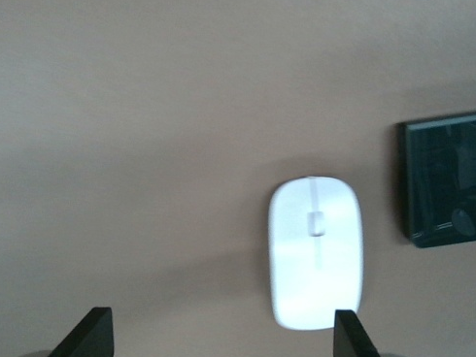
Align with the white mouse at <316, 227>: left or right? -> right
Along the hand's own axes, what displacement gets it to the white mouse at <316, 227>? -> 2.1in to the right / 1.3in up / 2.7in forward
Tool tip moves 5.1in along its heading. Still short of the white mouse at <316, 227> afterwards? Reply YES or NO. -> NO
